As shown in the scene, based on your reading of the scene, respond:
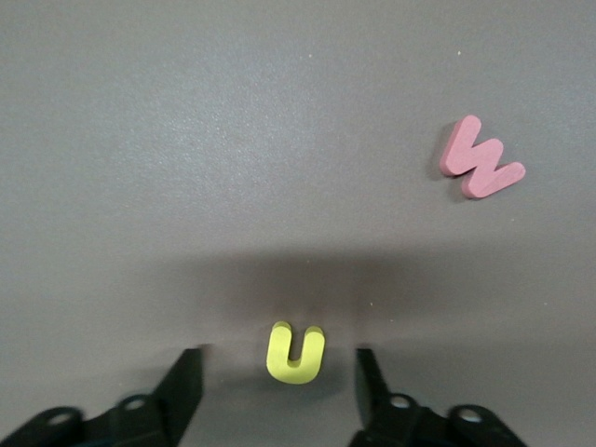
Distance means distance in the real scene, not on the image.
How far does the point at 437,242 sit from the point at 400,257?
18mm

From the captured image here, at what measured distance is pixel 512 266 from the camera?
6.36 inches

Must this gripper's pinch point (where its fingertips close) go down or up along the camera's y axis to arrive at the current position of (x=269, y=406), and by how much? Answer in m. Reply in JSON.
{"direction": "down", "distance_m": 0.018}

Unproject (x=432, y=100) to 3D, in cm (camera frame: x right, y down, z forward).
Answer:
(5.7, -5.6, 15.6)

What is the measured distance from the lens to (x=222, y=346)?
0.16 meters

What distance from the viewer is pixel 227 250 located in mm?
157

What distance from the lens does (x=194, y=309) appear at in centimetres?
15.8

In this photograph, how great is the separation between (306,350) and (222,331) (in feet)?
0.12

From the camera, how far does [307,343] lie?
0.15 meters

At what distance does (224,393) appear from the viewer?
0.528 feet

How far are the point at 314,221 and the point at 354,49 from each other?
0.08m

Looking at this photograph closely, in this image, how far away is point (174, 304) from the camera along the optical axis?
0.16 metres

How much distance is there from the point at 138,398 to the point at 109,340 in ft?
0.18

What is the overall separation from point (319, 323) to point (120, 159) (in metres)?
0.11

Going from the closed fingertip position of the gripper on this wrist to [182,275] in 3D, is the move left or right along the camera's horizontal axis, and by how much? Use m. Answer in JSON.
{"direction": "left", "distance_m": 0.041}

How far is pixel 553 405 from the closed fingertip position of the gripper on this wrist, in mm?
129

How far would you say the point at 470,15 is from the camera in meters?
0.15

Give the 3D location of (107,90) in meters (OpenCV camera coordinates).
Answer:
(-0.082, -0.058, 0.152)

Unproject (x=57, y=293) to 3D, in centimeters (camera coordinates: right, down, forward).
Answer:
(-10.6, 2.9, 15.6)

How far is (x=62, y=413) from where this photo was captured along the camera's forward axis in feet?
0.34

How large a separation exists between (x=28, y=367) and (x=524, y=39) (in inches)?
10.27

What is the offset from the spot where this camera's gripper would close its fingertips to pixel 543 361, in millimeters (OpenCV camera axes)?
(122, -1, 0)
